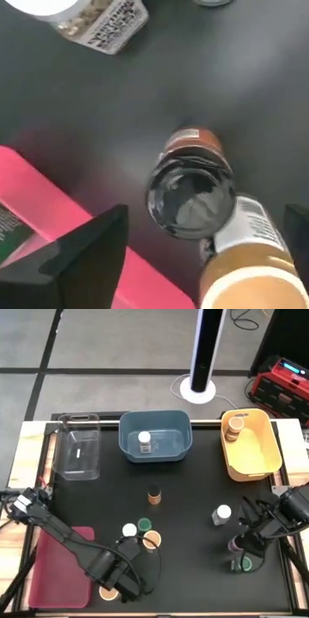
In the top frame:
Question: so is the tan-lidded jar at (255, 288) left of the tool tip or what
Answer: no

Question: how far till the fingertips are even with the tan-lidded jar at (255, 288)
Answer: 0.016 metres

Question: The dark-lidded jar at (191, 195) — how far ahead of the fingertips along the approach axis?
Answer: 0.029 metres

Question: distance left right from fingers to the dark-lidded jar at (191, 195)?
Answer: 0.005 metres to the left

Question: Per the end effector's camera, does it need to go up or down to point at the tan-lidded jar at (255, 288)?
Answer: down

